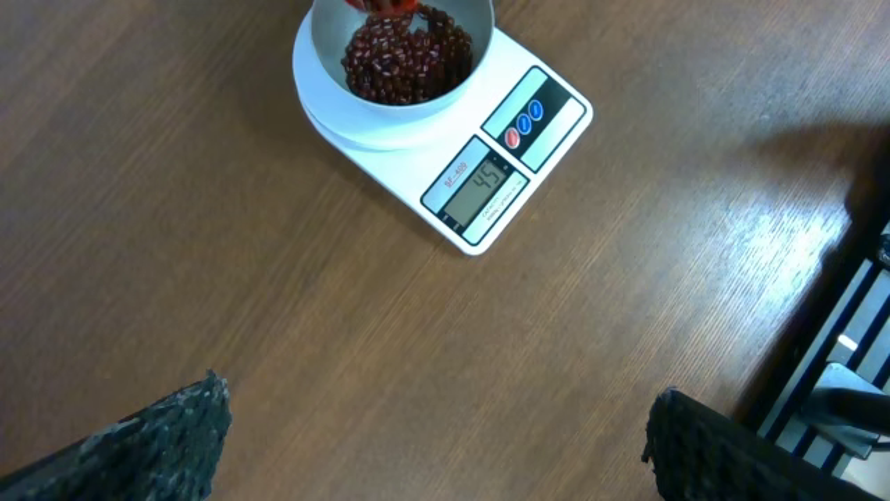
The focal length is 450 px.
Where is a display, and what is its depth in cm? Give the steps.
Location: (483, 183)
Edges: (453, 219), (496, 166)
Size in the image = sqrt((496 - 453)**2 + (219 - 166)**2) = 68 px
Physical size ~ 5.2 cm
Distance from the camera = focal length * physical size / size in the image = 450 * 5.2 / 68 = 34.4 cm
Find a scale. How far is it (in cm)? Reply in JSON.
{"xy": [462, 160], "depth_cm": 34.2}
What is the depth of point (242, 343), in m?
0.348
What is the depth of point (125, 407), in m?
0.344
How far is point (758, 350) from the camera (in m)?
0.336
